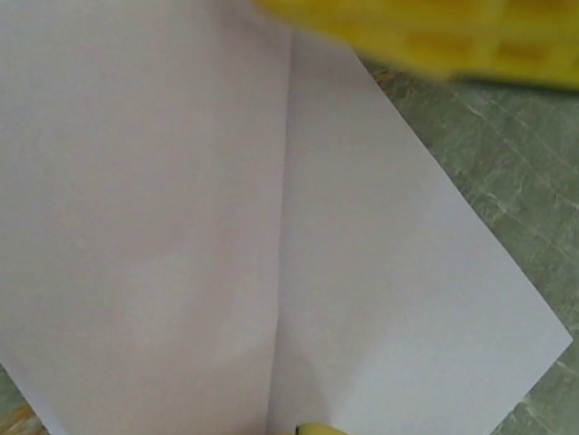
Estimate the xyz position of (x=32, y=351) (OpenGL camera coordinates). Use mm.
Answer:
(-41, -21, -89)

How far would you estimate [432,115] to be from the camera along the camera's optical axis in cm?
13.7

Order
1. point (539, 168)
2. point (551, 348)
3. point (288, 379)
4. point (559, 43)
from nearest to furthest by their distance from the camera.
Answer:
1. point (559, 43)
2. point (288, 379)
3. point (551, 348)
4. point (539, 168)

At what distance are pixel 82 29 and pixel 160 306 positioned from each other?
5.8cm

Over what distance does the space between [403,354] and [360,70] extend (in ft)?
0.219

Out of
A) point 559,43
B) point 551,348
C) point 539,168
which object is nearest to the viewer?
point 559,43

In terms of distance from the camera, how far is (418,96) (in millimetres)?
138

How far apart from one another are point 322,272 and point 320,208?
1.4 cm

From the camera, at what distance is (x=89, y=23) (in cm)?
11.5

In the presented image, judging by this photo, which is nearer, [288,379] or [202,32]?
[288,379]

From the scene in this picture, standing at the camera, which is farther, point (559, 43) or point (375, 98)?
point (375, 98)

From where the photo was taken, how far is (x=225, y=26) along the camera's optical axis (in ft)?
0.414

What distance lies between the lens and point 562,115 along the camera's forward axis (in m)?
0.154

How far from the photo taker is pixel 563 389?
119 millimetres

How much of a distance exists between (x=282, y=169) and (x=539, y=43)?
0.057m

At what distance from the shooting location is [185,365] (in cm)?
9.6

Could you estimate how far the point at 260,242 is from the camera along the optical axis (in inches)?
4.28

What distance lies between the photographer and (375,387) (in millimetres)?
104

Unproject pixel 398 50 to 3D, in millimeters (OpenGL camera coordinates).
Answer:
(16, 25, -85)

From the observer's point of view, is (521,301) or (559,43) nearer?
(559,43)

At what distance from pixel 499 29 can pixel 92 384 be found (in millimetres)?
79

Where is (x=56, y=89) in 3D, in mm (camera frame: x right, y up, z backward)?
(-44, 24, -107)
